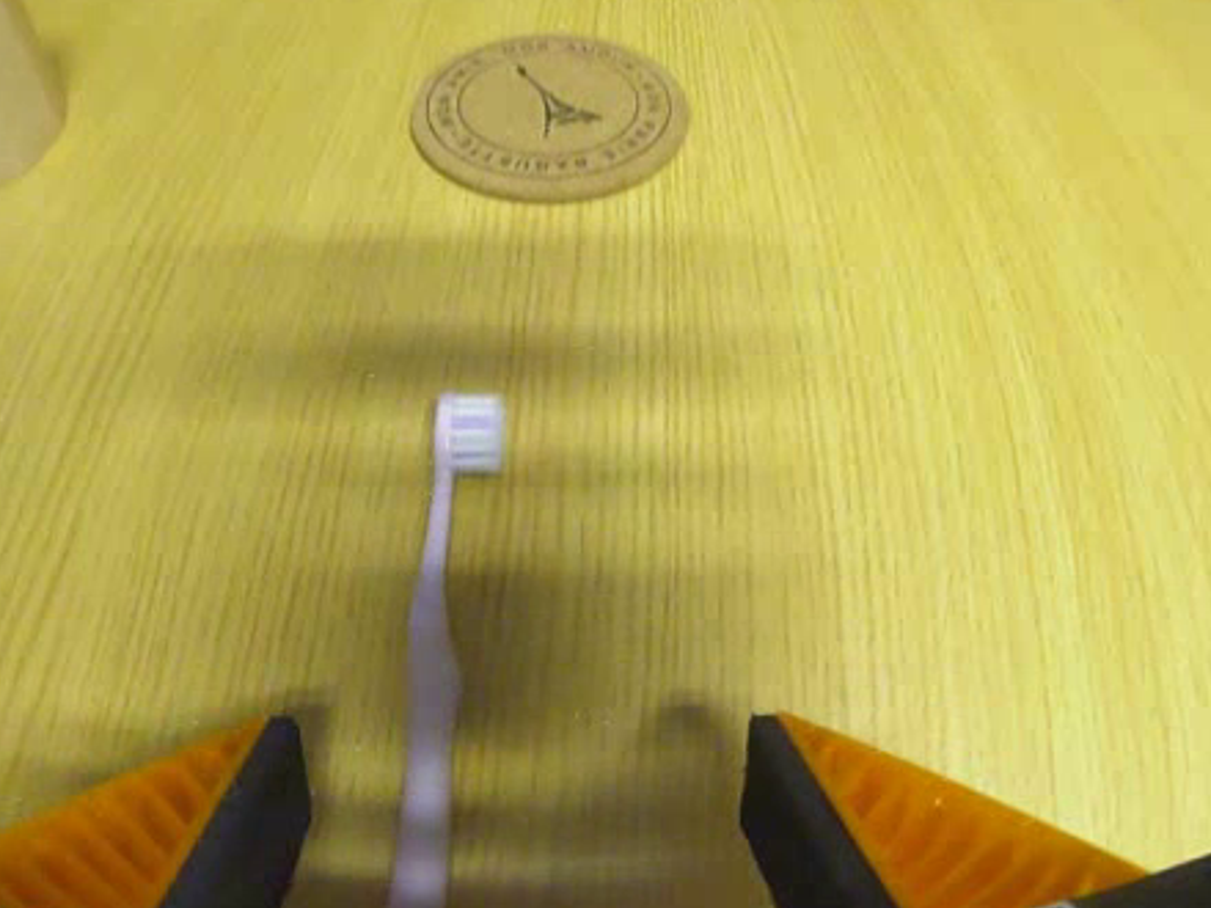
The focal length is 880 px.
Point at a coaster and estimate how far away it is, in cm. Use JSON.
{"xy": [549, 114], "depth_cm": 28.2}
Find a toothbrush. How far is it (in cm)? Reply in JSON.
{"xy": [430, 716], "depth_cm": 17.5}
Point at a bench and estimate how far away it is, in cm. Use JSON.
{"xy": [1066, 444], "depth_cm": 20.1}
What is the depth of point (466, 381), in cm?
22.6
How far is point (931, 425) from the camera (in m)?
0.209
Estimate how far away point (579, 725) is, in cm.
17.3
